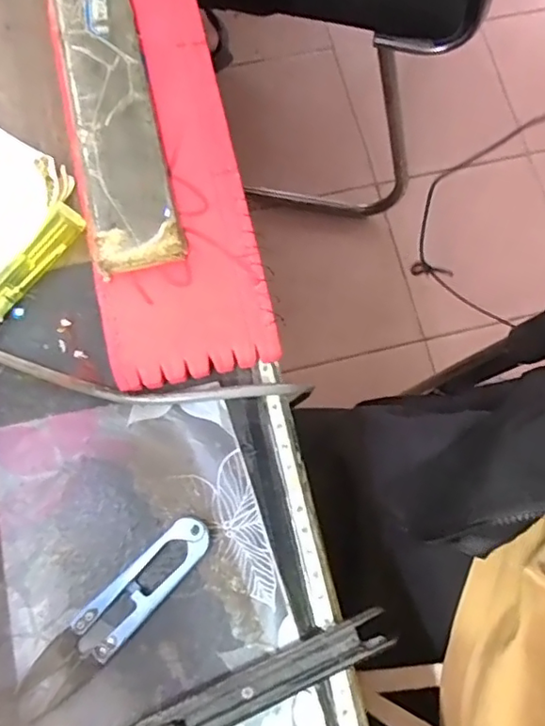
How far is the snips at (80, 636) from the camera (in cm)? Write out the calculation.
Endpoints: (206, 525), (20, 712)
Real size ≈ 11.7 cm
Size in pixels = √((206 − 20)² + (712 − 525)²) = 264 px
Focal length ≈ 580 px
Depth = focal length × real size ÷ size in pixels = 580 × 11.7 ÷ 264 = 25.7 cm
